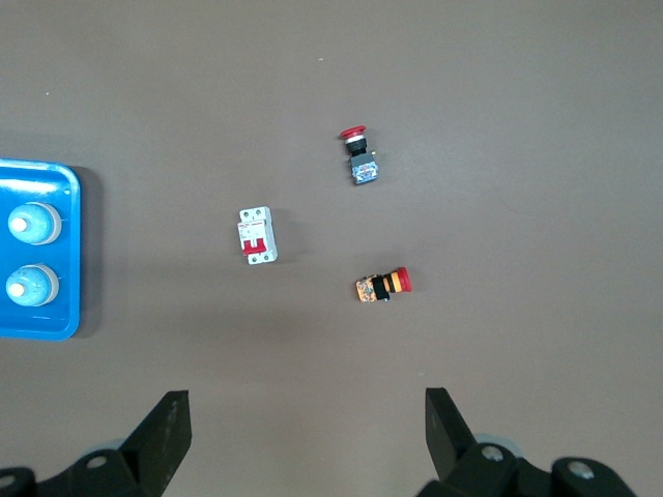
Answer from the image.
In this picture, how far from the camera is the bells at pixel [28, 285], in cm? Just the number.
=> 57.7
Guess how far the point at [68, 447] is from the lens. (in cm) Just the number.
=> 64.9
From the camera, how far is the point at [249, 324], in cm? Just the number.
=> 62.0
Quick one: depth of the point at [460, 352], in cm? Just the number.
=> 61.8
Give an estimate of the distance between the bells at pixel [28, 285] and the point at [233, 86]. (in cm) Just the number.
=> 41.5
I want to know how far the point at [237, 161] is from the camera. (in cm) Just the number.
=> 59.2
